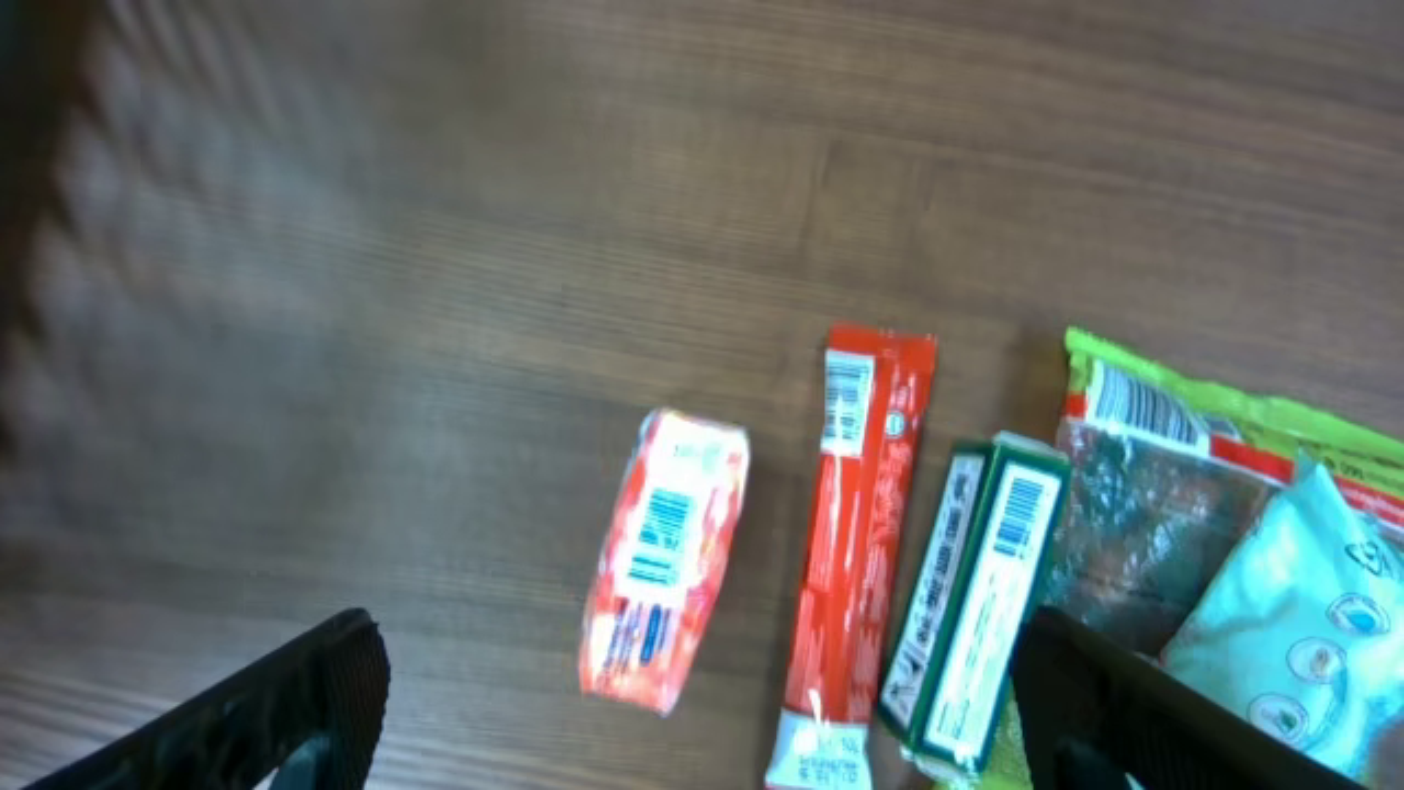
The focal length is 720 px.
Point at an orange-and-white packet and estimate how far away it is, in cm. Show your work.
Position in the image: (654, 589)
Opposite edges: (622, 699), (704, 423)
Size in pixels = √((704 − 622)² + (699 − 423)²) = 288 px
Actual size ≈ 7.1 cm
Distance from the camera = focal length × actual size / size in pixels = 720 × 7.1 / 288 = 17.8 cm
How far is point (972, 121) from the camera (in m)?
0.244
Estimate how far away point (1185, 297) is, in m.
0.245
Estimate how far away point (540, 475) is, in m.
0.229
